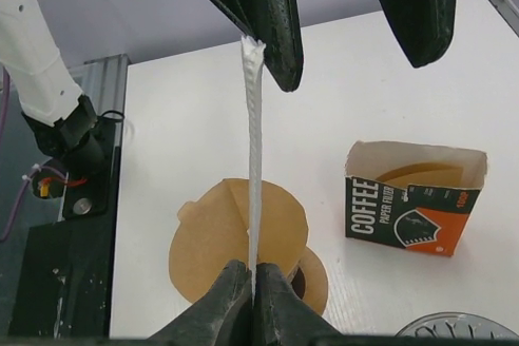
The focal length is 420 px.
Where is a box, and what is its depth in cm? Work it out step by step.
Position in the image: (411, 197)
Endpoints: (346, 188), (474, 204)
Apparent span = √((474 − 346)² + (204 − 188)²) = 129 px
Real span ≈ 13.0 cm
Distance = focal length × real span / apparent span = 420 × 13.0 / 129 = 42.3 cm
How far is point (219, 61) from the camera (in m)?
0.78
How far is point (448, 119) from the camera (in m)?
0.62
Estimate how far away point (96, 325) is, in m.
0.53
